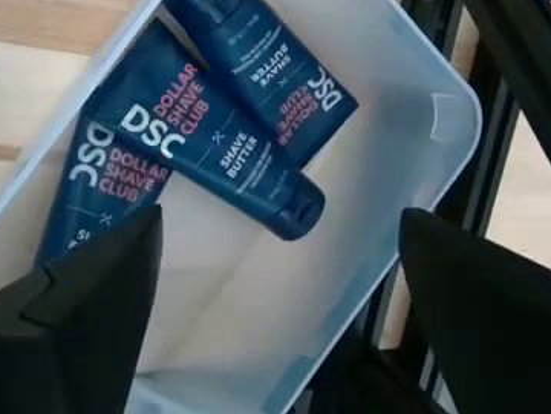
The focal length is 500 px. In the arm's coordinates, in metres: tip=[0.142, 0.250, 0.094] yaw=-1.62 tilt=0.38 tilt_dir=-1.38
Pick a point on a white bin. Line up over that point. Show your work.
White bin: at (417, 126)
Going straight down, the gripper lands at: (179, 133)
Offset right in the image ≈ 0.098 m
Offset up in the image ≈ -0.002 m
Image right, in the arm's axes = (cos(yaw), sin(yaw)) = (cos(-1.62), sin(-1.62)) = (-0.049, -0.999)
Image up, in the arm's axes = (-sin(yaw), cos(yaw)) = (0.999, -0.049)
Move = offset right · image right + offset up · image up = 0.098 · (-0.049, -0.999) + (-0.002) · (0.999, -0.049) = (-0.007, -0.098) m
New position = tip + move = (0.142, 0.250) + (-0.007, -0.098) = (0.135, 0.152) m
Distance to move = √((-0.007)² + (-0.098)²) = 0.098 m
Lined up already (within 0.02 m)? 0.098 ≥ 0.02, so no
